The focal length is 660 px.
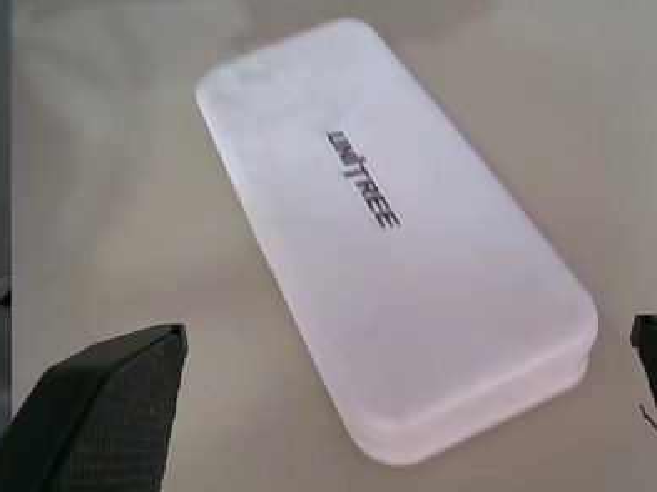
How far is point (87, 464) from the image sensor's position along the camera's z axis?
6.5 centimetres

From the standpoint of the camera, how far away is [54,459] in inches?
2.40

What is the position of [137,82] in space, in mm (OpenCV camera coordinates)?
(-103, -88, 368)

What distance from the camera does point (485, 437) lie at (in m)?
0.203

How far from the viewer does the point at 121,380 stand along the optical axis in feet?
0.248

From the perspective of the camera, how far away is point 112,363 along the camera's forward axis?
0.076 metres

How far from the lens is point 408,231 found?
0.804 ft

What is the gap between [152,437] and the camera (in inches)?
3.34

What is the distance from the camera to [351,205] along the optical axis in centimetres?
25.8

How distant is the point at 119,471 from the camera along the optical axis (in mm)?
73
